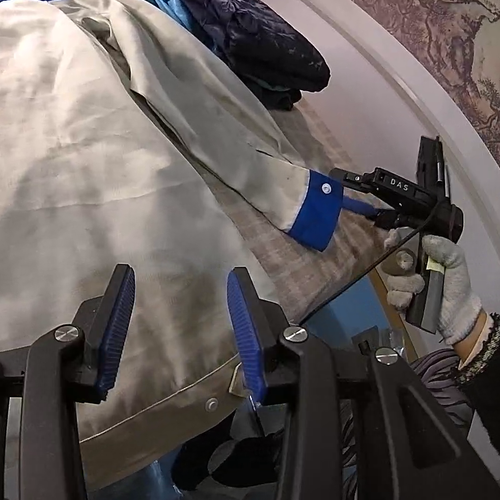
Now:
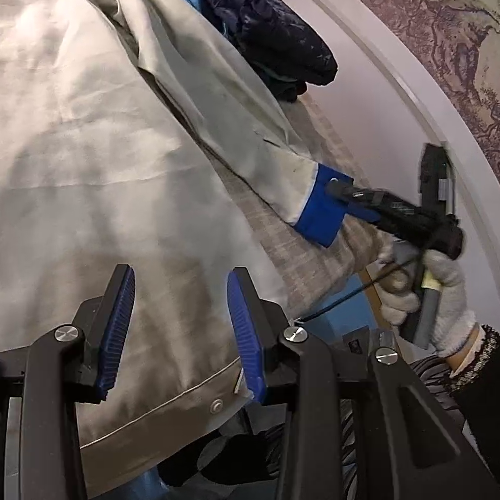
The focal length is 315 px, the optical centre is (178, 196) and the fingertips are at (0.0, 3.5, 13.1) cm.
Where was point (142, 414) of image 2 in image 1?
[140, 410]
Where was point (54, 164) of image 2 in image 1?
[54, 187]
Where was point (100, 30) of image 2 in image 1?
[93, 57]
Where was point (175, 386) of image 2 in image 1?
[170, 385]
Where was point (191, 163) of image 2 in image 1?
[181, 179]
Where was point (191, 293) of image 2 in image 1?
[183, 299]
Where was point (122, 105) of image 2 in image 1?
[115, 128]
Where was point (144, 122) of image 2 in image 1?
[136, 144]
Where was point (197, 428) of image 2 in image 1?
[193, 425]
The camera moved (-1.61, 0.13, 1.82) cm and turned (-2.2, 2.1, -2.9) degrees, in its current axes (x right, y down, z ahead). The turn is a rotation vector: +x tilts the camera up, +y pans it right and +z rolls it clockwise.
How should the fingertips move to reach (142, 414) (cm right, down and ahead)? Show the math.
Same point in image 1: (140, 410)
Lens distortion: too large to triangulate
Depth by eye: about 14.9 cm
Right of the camera: about -2.1 cm
Down from the camera: about 12.6 cm
From the fingertips = (right, down, depth) - fingertips = (-2.1, 12.6, 14.9) - (0.0, 3.5, 13.1) = (-2.1, 9.1, 1.8) cm
Would the fingertips close on that exact spot? no
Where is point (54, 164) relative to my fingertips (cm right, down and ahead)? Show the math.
Same point in image 1: (54, 187)
Lens distortion: small
Corrected for the turn = (54, 187) rotated by (2.2, -2.1, 2.9) degrees = (41, 168)
Disparity in x = 41 - 54 = -13 px
Pixels from centre = 41 - 178 = -137 px
Depth = (focal length * move right - pixels from centre * move ahead) / disparity = (315 * (-1.61) - (-137) * 1.82) / (-13) = (-507.15 - (-249.34)) / (-13) = -257.81 / (-13) = 19.8 cm
Right of the camera: about -8.3 cm
Down from the camera: about -2.1 cm
From the fingertips = (right, down, depth) - fingertips = (-8.3, -2.1, 19.8) - (0.0, 3.5, 13.1) = (-8.3, -5.6, 6.7) cm
Would the fingertips close on that exact spot? no
